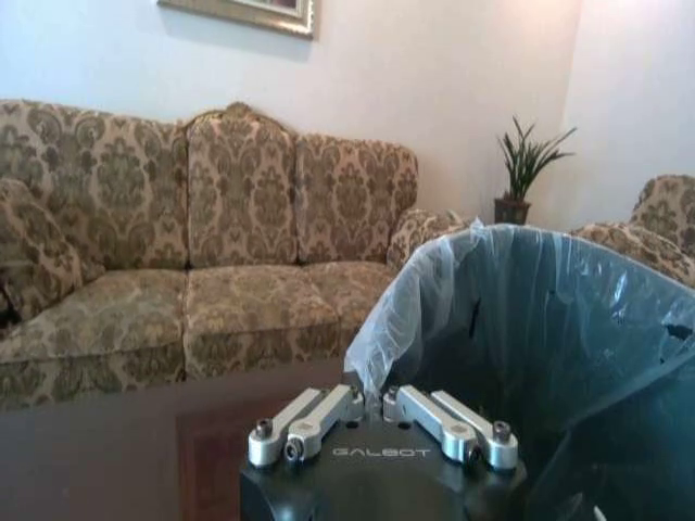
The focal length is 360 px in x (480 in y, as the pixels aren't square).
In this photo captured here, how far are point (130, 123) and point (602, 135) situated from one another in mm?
3212

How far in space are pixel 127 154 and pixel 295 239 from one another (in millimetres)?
825

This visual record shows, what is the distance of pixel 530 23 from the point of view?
8.886 ft

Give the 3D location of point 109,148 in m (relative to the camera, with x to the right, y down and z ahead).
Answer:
(-1.068, -0.379, 1.557)

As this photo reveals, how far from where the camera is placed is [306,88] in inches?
84.29

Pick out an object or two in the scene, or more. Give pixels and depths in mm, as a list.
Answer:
- narrow point (373, 405): 210 mm

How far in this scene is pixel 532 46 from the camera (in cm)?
276.0

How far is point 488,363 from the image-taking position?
1.013ft

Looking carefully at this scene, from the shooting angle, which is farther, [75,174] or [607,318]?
[75,174]

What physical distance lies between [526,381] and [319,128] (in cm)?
206.1

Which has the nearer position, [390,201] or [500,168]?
[390,201]

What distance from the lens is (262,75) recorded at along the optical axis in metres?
2.03

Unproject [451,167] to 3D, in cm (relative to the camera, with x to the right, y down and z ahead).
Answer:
(75.4, -53.6, 265.8)

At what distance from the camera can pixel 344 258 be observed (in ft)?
6.55

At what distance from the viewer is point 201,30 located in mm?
1876

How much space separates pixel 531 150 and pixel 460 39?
32.46 inches

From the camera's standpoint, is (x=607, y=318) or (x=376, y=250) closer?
(x=607, y=318)

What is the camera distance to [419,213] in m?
2.04
